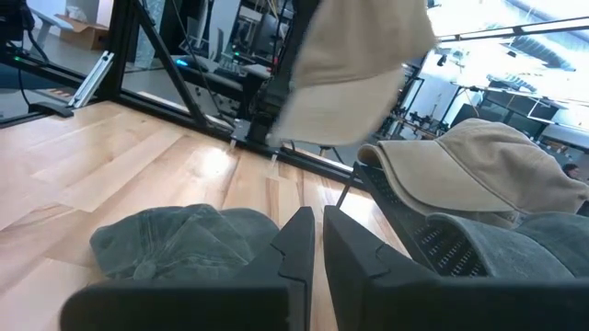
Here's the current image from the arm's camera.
Judging by depth only, is pixel 308,234 nearer to the viewer than pixel 242,259? True or false?
Answer: true
Estimate the distance between the camera and pixel 578,80.
Answer: 4447 millimeters
i need the depth for pixel 92,111
Answer: 607 millimeters
How much larger is the depth of pixel 476,67 than that of pixel 24,53?
Answer: 4216 millimeters
